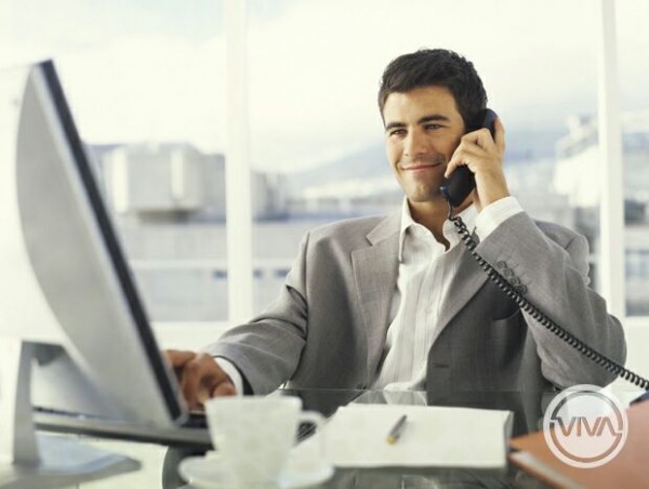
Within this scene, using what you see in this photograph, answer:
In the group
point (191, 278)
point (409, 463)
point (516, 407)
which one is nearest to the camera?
point (409, 463)

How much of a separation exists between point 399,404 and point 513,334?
411mm

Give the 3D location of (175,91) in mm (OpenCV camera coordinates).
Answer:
(-725, -746, 4223)

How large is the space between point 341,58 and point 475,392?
300 cm

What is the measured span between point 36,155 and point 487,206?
994mm

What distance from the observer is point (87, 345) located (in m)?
0.87

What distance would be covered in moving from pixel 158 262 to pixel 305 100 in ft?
6.29

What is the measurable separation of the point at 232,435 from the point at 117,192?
198 inches

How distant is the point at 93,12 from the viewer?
4.20m

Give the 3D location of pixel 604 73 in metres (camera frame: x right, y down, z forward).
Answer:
(1.20, -0.74, 3.72)

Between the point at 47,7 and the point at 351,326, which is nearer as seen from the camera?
the point at 351,326

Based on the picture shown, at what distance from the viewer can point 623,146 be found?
3.81 meters

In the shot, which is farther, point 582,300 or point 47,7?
point 47,7

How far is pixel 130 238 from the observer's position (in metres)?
6.04

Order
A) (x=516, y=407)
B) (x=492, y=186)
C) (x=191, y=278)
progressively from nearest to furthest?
(x=516, y=407)
(x=492, y=186)
(x=191, y=278)

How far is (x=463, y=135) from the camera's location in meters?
1.81

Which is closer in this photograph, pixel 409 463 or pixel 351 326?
pixel 409 463

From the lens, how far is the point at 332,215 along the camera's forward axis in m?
5.49

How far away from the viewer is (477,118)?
1856mm

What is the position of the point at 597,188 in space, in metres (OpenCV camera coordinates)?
(1.26, -0.26, 4.00)

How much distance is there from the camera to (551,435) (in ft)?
3.36

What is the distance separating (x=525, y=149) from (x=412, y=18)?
959mm

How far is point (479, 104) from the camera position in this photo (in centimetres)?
187
